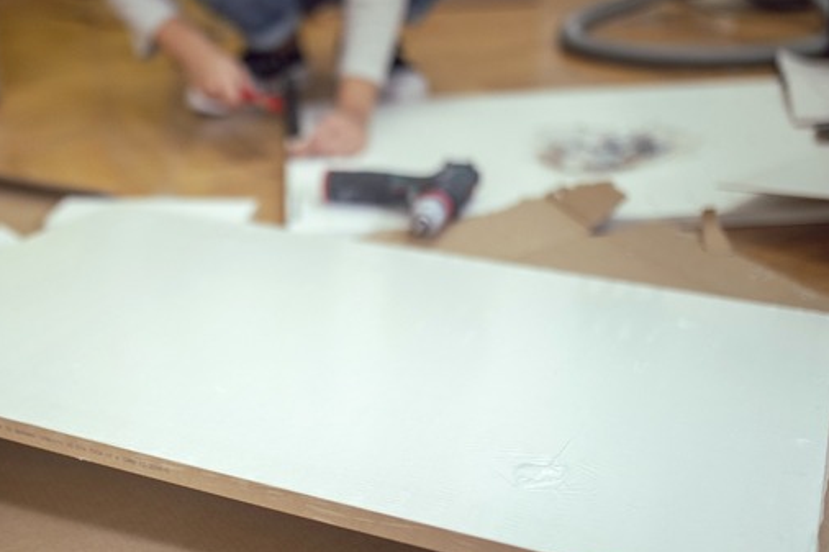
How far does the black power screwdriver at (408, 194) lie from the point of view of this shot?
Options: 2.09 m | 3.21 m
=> 2.09 m
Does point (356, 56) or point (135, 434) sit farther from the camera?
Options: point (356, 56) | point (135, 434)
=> point (356, 56)
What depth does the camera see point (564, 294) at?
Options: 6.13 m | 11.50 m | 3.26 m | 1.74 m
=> 1.74 m
